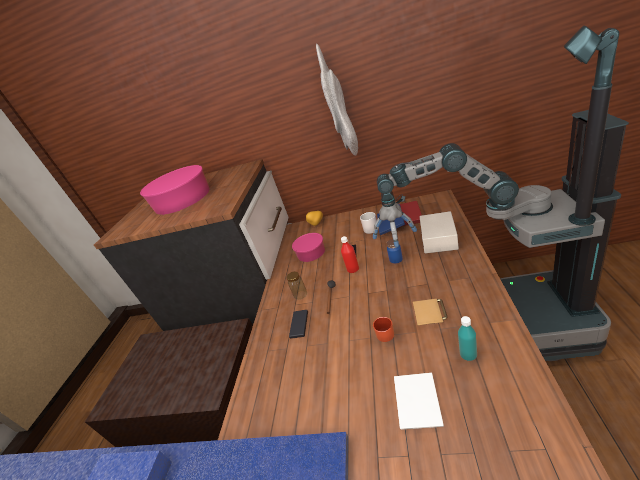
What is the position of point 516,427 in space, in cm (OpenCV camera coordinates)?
(55.9, 53.3, 96.2)

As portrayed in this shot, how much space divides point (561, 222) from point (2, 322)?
10.725 feet

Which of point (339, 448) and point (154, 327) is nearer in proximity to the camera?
point (339, 448)

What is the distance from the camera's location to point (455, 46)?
5.829ft

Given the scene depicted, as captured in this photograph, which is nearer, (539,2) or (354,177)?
(539,2)

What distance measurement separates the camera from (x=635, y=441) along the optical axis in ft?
4.775

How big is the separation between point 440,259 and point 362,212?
707 millimetres

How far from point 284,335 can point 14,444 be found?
2276 mm

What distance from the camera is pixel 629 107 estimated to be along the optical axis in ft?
6.156

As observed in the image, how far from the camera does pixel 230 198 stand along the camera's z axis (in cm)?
178.6

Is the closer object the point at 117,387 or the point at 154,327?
the point at 117,387

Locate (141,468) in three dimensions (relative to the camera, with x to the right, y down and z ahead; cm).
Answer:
(-56.1, 71.8, 106.3)

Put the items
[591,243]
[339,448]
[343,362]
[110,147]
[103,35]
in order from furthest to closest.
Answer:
[110,147] → [103,35] → [591,243] → [343,362] → [339,448]

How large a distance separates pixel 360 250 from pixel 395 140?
0.741 metres

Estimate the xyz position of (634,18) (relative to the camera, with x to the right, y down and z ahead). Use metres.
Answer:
(1.538, -1.083, 1.655)

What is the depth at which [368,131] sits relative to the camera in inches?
81.06

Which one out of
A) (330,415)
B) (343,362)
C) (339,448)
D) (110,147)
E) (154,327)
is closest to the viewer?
(339,448)

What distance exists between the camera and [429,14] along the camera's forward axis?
1.708 m

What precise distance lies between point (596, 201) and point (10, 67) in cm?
315.4

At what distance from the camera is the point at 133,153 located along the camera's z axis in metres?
2.258

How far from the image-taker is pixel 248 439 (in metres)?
1.127

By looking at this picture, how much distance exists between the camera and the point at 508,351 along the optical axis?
115.2 centimetres

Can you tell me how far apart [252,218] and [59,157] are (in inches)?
61.94
